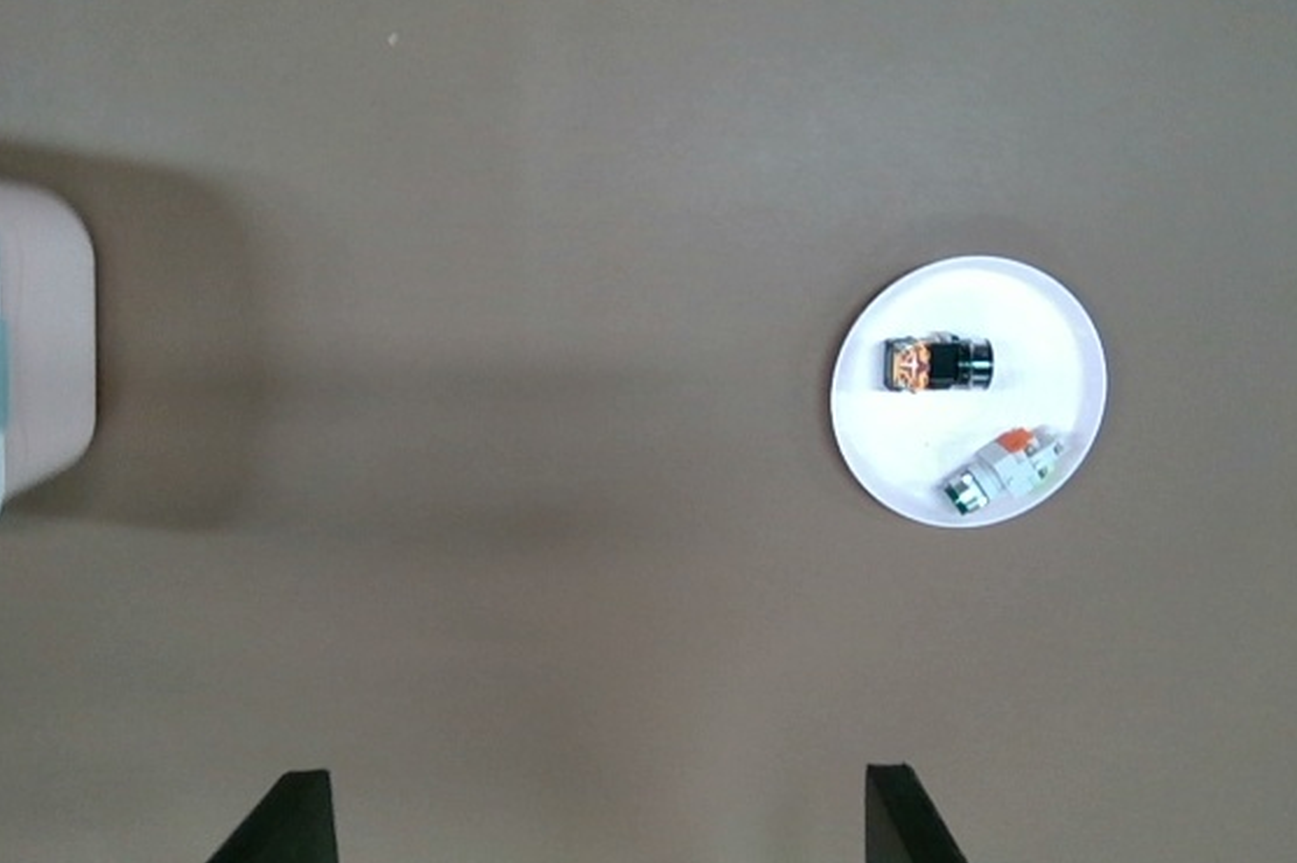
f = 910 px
<question>What's the range from the camera to the white plate at x=903, y=441?
A: 63 cm
B: 35 cm</question>
<answer>A</answer>
<question>Before the grasp: does the white plate at x=903, y=441 fit within a 30 cm grip aperture?
A: No
B: Yes</question>
<answer>B</answer>
